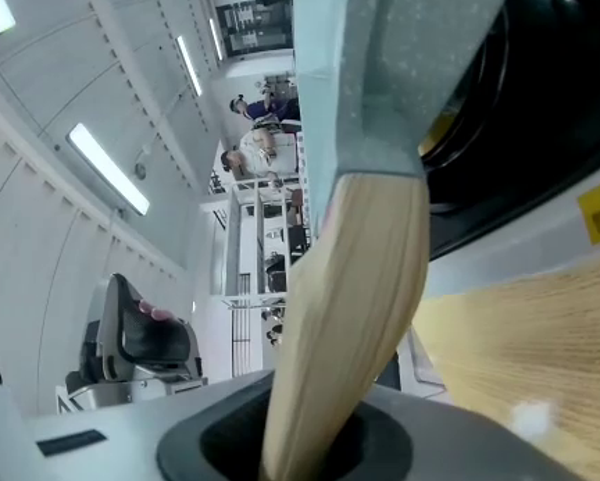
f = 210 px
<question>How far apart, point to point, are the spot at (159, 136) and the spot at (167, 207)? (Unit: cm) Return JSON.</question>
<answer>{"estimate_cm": 121}</answer>
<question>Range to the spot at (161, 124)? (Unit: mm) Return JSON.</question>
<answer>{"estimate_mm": 2834}</answer>
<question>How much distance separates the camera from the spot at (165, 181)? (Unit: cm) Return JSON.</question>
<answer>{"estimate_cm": 315}</answer>
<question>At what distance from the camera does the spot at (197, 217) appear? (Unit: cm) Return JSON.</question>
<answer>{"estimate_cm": 403}</answer>
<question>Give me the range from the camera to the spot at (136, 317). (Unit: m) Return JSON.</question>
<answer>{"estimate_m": 0.17}</answer>
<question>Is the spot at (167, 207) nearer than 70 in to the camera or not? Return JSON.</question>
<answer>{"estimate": false}</answer>
